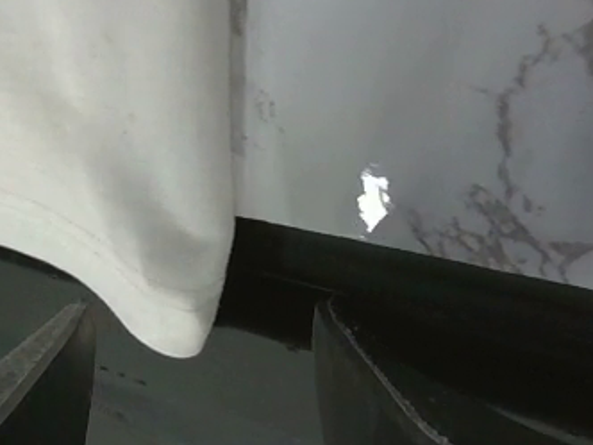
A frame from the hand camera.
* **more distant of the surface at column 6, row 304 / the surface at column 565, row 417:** surface at column 6, row 304
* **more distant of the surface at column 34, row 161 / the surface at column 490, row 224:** surface at column 34, row 161
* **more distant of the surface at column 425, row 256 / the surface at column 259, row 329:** surface at column 259, row 329
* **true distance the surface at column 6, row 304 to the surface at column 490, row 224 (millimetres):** 161
